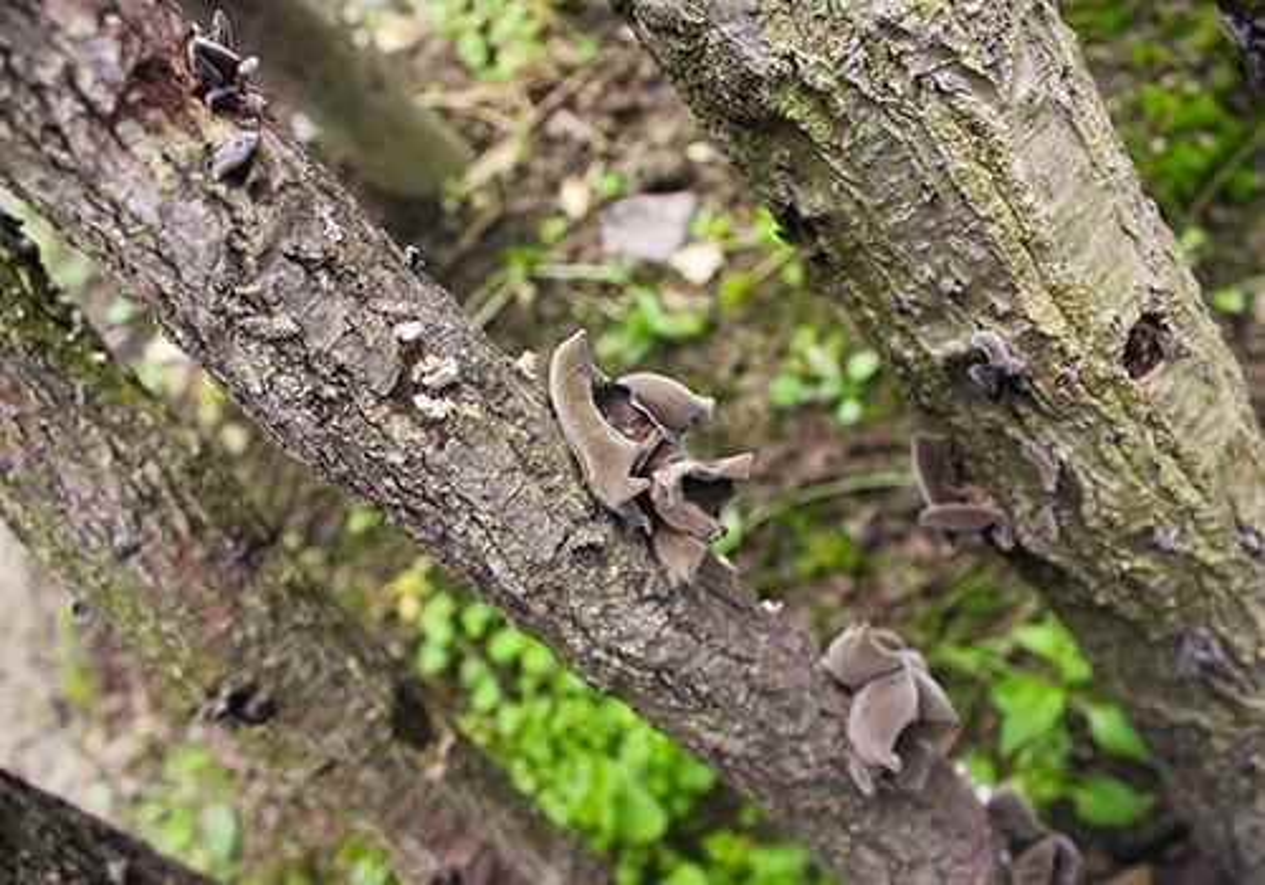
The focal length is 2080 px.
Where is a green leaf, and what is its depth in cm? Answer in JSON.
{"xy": [1053, 648], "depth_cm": 96.0}
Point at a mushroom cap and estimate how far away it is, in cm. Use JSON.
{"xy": [593, 428], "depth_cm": 64.3}
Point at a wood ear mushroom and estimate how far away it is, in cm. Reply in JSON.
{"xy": [643, 456], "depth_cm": 65.2}
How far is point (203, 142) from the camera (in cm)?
56.1
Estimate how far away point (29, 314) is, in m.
0.675
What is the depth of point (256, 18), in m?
1.031
